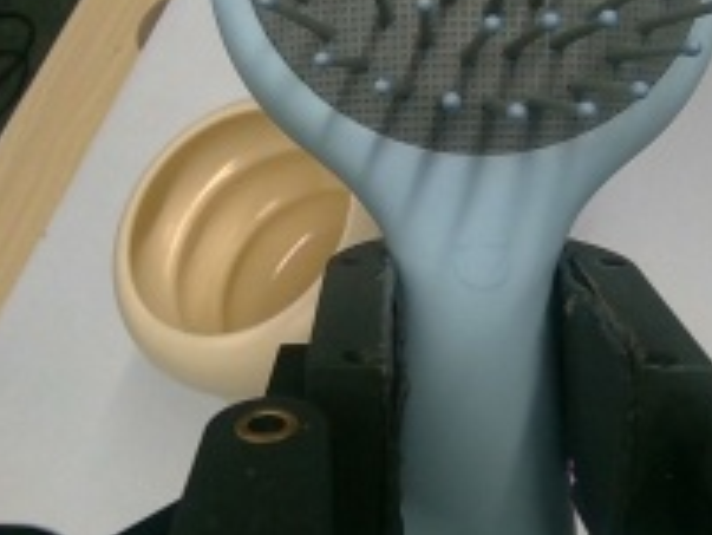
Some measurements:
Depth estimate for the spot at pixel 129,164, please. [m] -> 0.407 m.
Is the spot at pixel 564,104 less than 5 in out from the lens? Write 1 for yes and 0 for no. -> 1
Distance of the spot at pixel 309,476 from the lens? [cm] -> 6.2 cm.
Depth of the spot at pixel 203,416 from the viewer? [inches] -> 13.2 in.
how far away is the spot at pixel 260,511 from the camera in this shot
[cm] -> 5.9 cm.
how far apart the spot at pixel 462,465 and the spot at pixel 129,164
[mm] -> 355 mm.
